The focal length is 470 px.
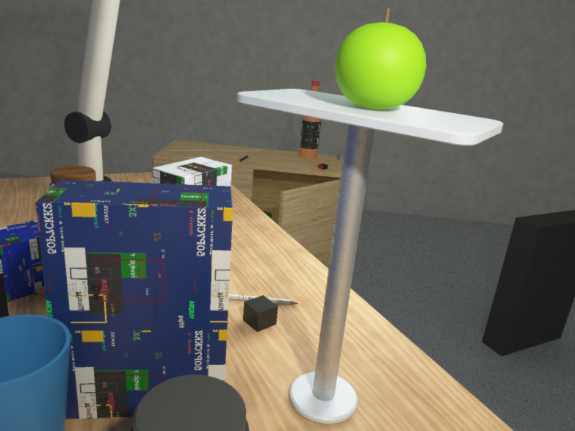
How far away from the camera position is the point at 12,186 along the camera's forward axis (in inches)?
39.98

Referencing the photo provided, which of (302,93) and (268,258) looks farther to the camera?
(268,258)

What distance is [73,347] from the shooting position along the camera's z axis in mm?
413

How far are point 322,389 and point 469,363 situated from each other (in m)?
1.879

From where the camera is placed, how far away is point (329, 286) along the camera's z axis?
17.28 inches

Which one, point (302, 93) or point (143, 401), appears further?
point (302, 93)

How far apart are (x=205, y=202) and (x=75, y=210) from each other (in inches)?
3.97

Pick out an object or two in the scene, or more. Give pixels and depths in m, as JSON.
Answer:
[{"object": "pencil", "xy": [274, 299], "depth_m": 0.657}, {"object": "block", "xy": [260, 313], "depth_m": 0.587}, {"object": "box", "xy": [136, 285], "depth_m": 0.400}]

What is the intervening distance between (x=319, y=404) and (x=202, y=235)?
0.717ft

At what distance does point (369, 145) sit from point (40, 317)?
12.16 inches

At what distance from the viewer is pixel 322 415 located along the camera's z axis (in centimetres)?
46.1

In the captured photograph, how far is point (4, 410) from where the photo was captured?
330 mm

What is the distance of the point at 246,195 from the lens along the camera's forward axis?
1764mm

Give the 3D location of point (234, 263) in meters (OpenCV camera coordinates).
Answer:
(-0.086, 0.078, 0.763)

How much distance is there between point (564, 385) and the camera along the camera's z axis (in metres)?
2.024

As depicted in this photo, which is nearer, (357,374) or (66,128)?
(357,374)

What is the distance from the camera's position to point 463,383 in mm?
1981

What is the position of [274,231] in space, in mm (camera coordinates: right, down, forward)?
(-25, 31, 903)
